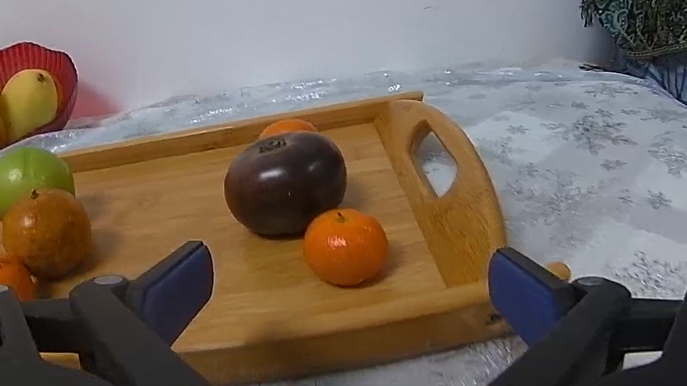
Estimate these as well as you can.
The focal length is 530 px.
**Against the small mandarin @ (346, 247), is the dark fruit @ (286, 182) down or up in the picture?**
Up

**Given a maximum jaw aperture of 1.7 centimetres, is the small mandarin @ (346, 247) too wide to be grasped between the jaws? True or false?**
True

